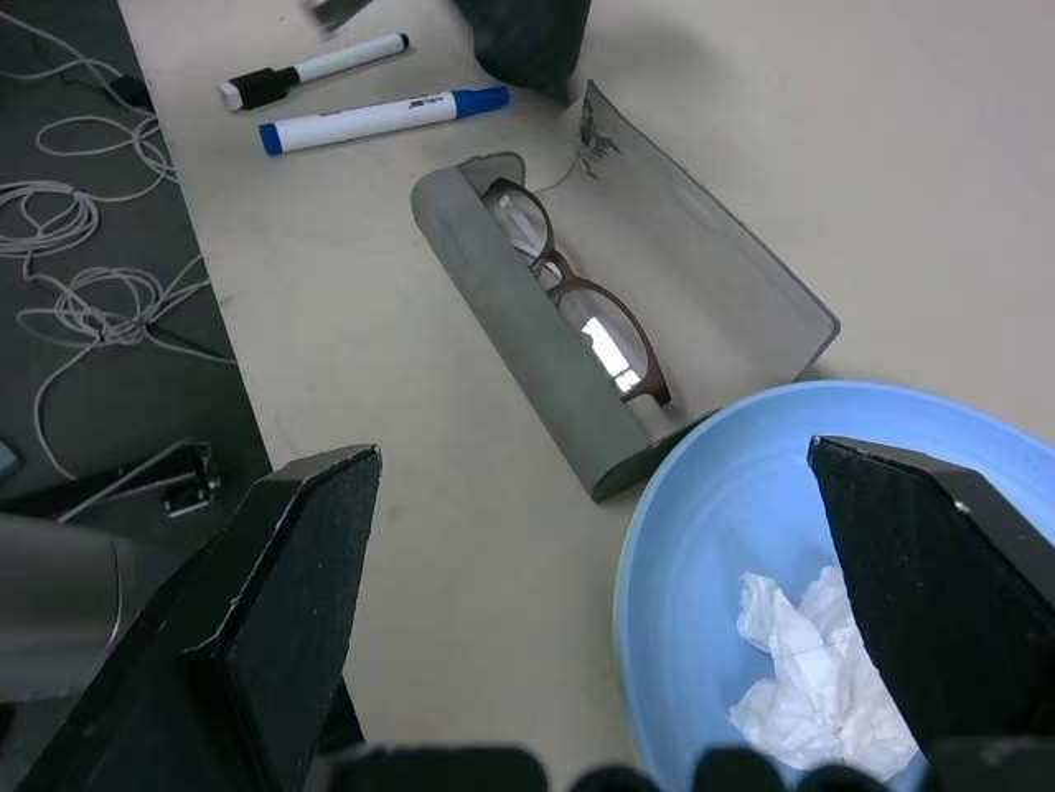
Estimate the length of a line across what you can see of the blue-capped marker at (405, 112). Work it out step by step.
Real span ≈ 12.2 cm
Opposite edges: (262, 141), (508, 92)
Span in the image = √((508 - 262)² + (141 - 92)²) = 251 px
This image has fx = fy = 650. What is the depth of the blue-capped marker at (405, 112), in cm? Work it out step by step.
Depth = focal length · real span / span in the image = 650 · 12.2 / 251 = 31.6 cm
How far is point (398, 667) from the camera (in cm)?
18.6
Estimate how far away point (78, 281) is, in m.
1.06
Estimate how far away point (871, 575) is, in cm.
8.5
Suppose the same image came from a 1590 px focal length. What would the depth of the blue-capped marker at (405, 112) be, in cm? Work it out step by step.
Depth = focal length · real span / span in the image = 1590 · 12.2 / 251 = 77.3 cm
